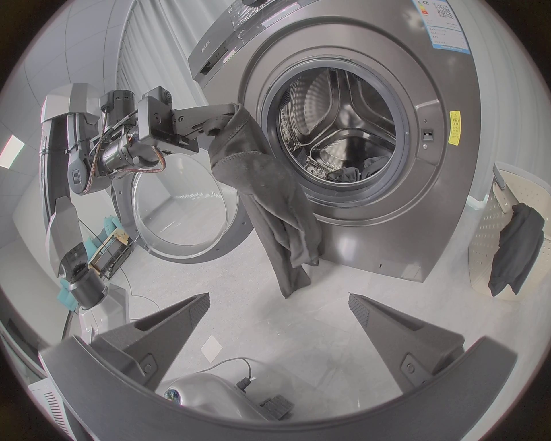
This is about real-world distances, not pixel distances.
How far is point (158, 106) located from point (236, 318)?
68.8cm

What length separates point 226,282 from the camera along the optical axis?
27.89 inches

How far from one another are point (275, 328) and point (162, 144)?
0.590 metres

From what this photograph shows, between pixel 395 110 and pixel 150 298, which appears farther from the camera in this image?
pixel 150 298

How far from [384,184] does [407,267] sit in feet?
0.942

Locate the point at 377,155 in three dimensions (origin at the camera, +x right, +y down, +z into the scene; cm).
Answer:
(38.5, -24.5, 46.8)

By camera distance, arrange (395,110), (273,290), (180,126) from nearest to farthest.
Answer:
(180,126) < (395,110) < (273,290)

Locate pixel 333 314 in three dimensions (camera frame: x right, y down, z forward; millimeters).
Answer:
(193, 311, 427)

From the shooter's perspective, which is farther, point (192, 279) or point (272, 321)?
point (192, 279)

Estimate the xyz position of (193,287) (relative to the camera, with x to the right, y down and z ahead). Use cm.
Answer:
(-47.7, 39.0, 76.0)

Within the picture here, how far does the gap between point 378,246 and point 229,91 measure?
1.882ft

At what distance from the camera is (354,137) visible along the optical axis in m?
0.475

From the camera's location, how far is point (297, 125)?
0.572m

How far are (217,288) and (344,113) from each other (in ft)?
3.086

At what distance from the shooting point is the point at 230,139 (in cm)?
15.0

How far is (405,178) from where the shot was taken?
0.743 feet

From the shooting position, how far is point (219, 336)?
0.503 meters

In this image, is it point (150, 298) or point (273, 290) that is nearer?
point (273, 290)

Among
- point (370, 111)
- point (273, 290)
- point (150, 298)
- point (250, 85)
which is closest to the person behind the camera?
point (250, 85)

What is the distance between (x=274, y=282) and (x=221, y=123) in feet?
1.984

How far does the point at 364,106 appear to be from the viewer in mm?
363

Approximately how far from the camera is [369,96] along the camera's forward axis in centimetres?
33.8

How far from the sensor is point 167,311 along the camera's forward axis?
0.199ft
